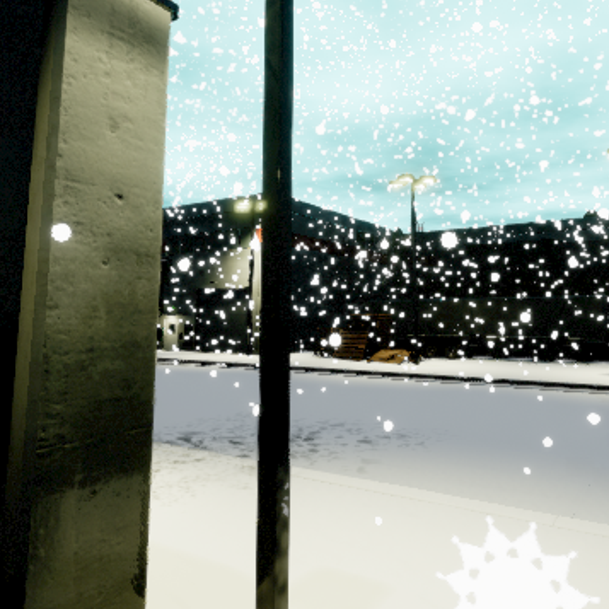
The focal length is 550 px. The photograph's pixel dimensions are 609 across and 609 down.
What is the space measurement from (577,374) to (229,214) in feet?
81.2

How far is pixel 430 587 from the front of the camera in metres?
5.11

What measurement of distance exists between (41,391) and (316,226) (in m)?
38.9

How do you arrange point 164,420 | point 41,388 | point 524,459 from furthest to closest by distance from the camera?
point 164,420, point 524,459, point 41,388

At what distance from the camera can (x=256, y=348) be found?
3727 centimetres

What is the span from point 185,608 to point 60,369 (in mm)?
2450

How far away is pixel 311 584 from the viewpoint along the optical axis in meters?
5.19

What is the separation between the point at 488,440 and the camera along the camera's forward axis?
12259mm

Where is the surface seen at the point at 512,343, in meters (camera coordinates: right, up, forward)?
(11.84, -2.02, 31.46)

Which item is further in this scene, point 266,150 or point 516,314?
point 516,314

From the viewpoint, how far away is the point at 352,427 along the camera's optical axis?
45.1ft

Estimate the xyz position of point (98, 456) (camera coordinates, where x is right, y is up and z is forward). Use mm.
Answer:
(-1385, -987, 3834)

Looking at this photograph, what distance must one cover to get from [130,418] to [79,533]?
75 cm

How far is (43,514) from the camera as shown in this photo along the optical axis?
3.53m

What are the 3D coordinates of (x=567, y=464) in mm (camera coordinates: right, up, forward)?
(4767, -2826, 10293)

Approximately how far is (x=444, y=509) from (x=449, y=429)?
6.64m

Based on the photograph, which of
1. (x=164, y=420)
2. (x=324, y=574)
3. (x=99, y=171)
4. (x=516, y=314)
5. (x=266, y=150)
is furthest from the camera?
(x=516, y=314)

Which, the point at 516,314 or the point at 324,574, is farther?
the point at 516,314

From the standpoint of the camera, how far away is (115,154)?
3873 millimetres

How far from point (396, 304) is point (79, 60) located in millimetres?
36073

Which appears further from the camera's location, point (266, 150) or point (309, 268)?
point (309, 268)

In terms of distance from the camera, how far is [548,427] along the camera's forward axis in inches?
542

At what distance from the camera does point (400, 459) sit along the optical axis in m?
10.7
